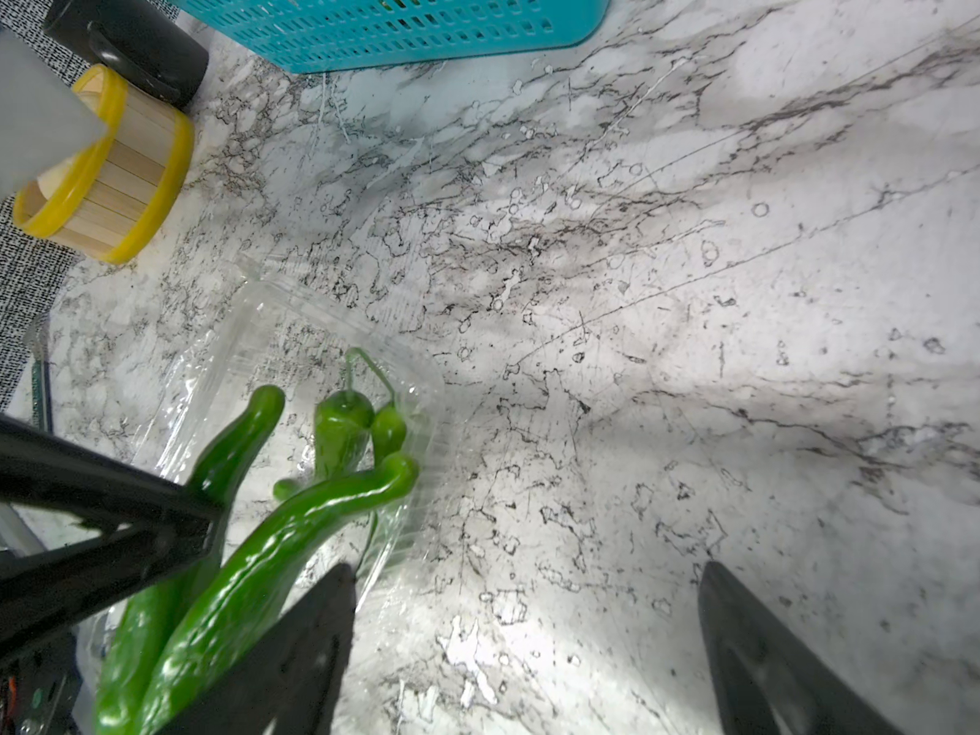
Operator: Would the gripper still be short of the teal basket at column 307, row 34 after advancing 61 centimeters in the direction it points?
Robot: no
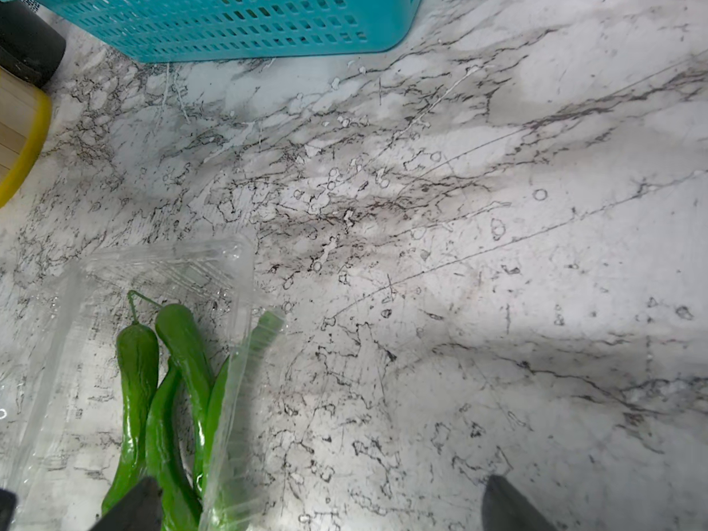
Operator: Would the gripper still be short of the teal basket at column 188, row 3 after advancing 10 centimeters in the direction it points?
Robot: yes
